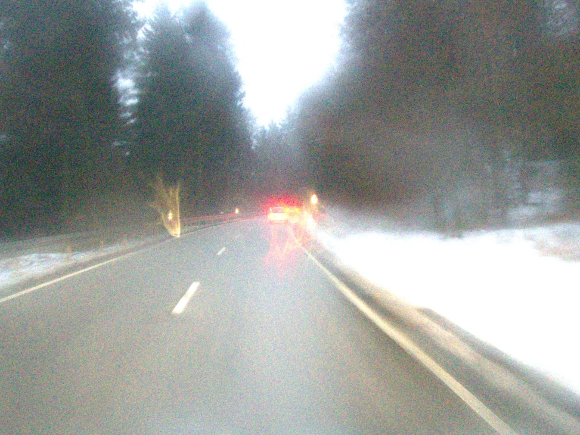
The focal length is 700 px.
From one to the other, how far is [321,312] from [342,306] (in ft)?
1.90

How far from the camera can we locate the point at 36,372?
21.0 ft

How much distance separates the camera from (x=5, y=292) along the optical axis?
38.8 feet

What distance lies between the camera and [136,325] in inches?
350

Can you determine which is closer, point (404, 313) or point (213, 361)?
point (213, 361)

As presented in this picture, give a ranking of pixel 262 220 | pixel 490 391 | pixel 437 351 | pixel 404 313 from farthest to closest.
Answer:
pixel 262 220 > pixel 404 313 > pixel 437 351 > pixel 490 391

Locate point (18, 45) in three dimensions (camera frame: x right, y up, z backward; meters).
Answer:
(-11.19, 6.75, -28.16)

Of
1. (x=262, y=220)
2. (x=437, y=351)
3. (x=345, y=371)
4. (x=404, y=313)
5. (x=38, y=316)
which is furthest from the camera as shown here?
(x=262, y=220)

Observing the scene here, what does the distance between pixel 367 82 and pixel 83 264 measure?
20.7 meters

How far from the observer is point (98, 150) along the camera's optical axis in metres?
38.6

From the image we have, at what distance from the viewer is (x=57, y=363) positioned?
6.71m

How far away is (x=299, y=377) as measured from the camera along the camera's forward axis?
21.6 ft

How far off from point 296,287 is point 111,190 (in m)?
31.2

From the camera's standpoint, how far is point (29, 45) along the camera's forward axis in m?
27.1

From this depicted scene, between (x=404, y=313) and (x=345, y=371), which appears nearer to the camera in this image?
(x=345, y=371)

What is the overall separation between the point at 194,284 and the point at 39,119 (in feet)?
58.3

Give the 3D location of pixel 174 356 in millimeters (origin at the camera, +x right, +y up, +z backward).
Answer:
(-1186, -1358, -7090)

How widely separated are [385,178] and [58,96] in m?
18.2

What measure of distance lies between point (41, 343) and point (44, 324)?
4.25ft

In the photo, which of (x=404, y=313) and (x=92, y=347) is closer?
(x=92, y=347)

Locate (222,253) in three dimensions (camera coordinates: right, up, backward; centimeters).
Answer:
(-227, -115, -2344)

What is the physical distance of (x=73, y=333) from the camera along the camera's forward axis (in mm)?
8291

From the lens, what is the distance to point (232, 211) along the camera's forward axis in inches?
3069
